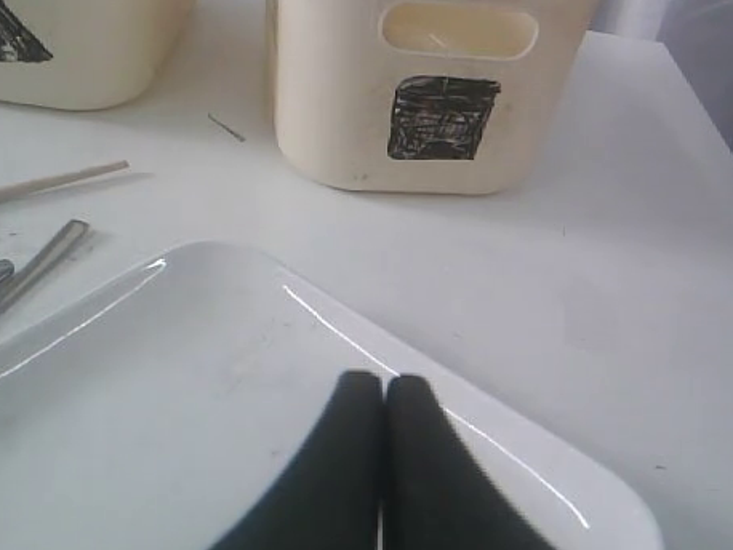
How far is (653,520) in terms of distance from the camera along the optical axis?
11.11 inches

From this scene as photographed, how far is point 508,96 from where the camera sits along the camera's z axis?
383mm

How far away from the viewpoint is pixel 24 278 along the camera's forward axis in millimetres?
341

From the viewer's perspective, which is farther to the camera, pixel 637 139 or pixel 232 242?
pixel 637 139

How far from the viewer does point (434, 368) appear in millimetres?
322

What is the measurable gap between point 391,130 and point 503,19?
0.537 ft

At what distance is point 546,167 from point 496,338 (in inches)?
6.60

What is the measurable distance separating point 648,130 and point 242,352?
35.5 cm

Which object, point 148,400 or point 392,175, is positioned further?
point 392,175

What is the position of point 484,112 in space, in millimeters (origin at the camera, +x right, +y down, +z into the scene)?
(59, -82, 390)

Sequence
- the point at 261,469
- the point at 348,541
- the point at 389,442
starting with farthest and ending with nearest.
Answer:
1. the point at 261,469
2. the point at 389,442
3. the point at 348,541

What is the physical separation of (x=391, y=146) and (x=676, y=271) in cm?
16.5

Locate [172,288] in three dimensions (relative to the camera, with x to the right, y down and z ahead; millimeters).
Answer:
(-85, 6, 348)

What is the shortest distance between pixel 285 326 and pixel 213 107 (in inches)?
7.75

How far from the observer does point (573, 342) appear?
0.360m

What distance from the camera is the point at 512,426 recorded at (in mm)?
307

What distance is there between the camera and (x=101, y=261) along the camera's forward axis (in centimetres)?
35.8

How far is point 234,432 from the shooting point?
296mm

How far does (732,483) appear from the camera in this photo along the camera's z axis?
31.2 centimetres

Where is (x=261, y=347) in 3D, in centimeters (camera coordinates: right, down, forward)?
(-4.3, 3.0, 33.0)

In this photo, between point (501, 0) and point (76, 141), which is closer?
point (501, 0)

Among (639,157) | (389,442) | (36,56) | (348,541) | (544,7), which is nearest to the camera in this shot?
(348,541)

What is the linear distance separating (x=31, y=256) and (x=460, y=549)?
32.3 cm
